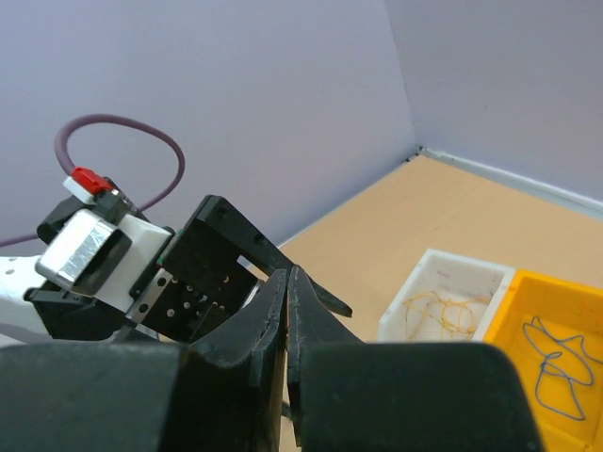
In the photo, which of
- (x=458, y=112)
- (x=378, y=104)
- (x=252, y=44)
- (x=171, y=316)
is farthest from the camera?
(x=378, y=104)

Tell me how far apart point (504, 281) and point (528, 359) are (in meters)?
0.097

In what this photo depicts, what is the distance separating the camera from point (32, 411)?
0.100ft

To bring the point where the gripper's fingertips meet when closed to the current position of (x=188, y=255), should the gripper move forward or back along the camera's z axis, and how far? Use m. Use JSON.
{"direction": "forward", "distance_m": 0.104}

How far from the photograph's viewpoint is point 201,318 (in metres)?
0.264

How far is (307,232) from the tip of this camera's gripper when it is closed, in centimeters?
66.1

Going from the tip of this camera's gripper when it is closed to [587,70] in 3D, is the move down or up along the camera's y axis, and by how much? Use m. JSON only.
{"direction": "up", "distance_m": 0.229}

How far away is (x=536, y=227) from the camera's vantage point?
59.3 cm

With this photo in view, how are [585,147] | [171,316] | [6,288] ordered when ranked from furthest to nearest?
[585,147]
[6,288]
[171,316]

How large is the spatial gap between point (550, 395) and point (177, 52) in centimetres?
71.3

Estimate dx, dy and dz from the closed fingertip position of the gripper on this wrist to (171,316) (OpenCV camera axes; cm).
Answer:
(-8.5, 4.1, 10.5)

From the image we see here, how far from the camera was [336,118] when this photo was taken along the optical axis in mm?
800

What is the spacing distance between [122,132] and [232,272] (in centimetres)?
47.9

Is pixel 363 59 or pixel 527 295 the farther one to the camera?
pixel 363 59

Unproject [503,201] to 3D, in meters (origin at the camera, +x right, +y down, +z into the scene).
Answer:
(0.359, -0.048, 0.664)

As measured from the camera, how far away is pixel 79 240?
0.655 feet

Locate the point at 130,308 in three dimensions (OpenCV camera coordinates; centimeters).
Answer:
(-11.1, 5.2, 23.9)

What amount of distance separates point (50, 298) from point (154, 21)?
0.473 m

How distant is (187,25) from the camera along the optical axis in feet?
1.994

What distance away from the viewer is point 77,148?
0.613m

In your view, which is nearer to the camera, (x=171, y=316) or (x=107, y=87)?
(x=171, y=316)

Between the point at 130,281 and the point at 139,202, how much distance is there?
50.0 cm

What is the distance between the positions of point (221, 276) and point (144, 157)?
1.581 feet

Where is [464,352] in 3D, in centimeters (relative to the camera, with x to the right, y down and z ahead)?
(1.5, 1.1, 3.3)

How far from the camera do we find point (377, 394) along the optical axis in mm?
31

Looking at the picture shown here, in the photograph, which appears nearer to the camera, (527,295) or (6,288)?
(6,288)

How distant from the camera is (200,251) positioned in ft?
0.847
